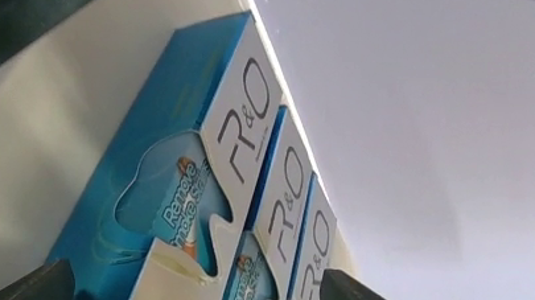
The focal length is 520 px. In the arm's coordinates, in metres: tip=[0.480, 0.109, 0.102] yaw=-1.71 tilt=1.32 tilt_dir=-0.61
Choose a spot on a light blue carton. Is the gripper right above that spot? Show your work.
Light blue carton: at (152, 230)
Spot straight below the gripper: (143, 282)
Gap right in the picture: about 0.006 m
Gap up in the picture: about 0.017 m
Picture right, in the arm's axes = (cos(yaw), sin(yaw)) = (cos(-1.71), sin(-1.71)) = (-0.139, -0.990)
Picture up, in the arm's axes = (-sin(yaw), cos(yaw)) = (0.990, -0.139)
Move = gap right * picture right + gap up * picture up = 0.006 * (-0.139, -0.990) + 0.017 * (0.990, -0.139) = (0.016, -0.008) m
Target = tip + move = (0.480, 0.109) + (0.016, -0.008) = (0.496, 0.101) m
Length of the move = sqrt(0.016^2 + (-0.008)^2) = 0.018 m
Lined up (within 0.02 m)? 0.018 < 0.02, so yes
